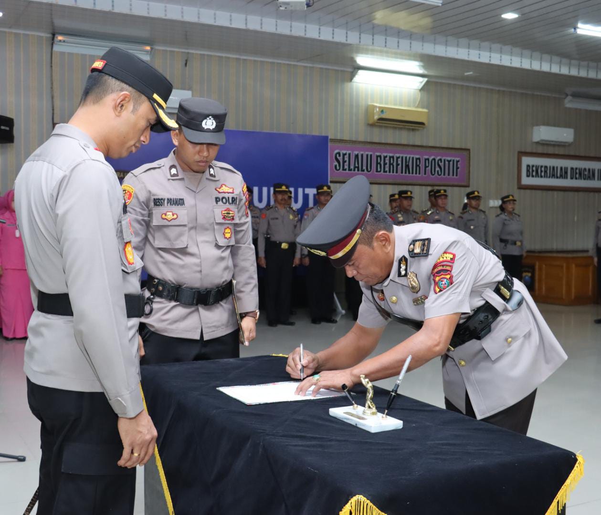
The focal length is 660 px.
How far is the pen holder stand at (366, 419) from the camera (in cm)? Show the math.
Opposite edges: (332, 408), (396, 429)
True size across the line of sight ≈ 16.6 cm
Size in pixels = √((396 − 332)² + (429 − 408)²) = 67 px
Depth = focal length × true size ÷ size in pixels = 660 × 16.6 ÷ 67 = 163.5 cm
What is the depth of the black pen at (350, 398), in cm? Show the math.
Opposite edges: (343, 384), (355, 409)
True size across the line of sight ≈ 7.8 cm
Size in pixels = √((355 − 343)² + (409 − 384)²) = 28 px
Depth = focal length × true size ÷ size in pixels = 660 × 7.8 ÷ 28 = 183.9 cm
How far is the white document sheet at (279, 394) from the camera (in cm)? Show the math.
Opposite edges: (216, 389), (343, 393)
True size across the line of sight ≈ 36.5 cm
Size in pixels = √((343 − 216)² + (393 − 389)²) = 127 px
Depth = focal length × true size ÷ size in pixels = 660 × 36.5 ÷ 127 = 189.7 cm
